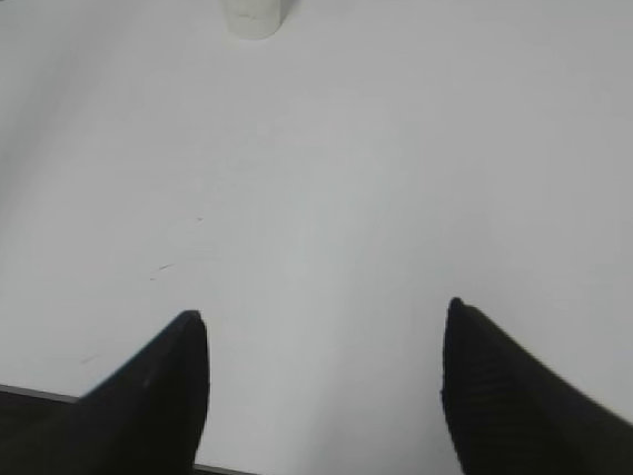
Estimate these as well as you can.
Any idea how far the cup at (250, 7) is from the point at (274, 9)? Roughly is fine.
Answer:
about 1 inch
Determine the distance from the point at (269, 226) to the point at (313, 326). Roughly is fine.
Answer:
about 3 inches
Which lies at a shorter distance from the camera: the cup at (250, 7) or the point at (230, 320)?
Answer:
the point at (230, 320)
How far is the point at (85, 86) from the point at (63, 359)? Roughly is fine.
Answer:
about 10 inches
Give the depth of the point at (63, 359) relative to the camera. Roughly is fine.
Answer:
about 14 inches
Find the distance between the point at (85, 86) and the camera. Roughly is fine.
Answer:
about 20 inches
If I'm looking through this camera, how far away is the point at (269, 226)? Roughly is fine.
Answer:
about 16 inches
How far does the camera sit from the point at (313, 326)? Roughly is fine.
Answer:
about 14 inches
